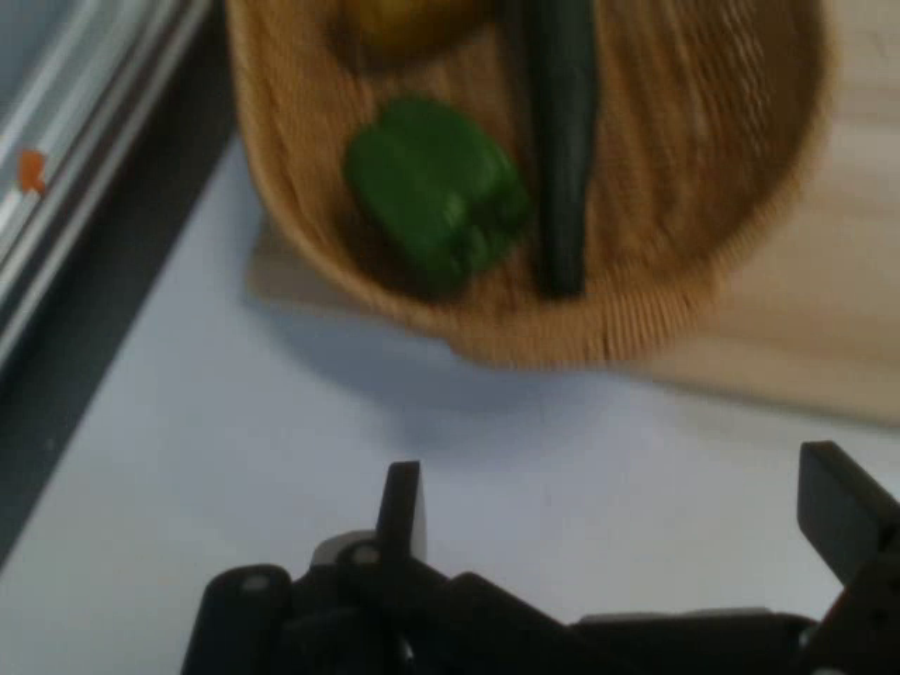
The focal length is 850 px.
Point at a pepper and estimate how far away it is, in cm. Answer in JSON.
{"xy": [438, 190], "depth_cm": 37.2}
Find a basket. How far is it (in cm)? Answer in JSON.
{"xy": [675, 317], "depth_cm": 34.6}
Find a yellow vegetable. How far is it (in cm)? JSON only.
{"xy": [401, 21], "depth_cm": 43.2}
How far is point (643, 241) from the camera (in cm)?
40.7
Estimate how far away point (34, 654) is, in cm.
41.2
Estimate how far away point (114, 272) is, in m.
0.478
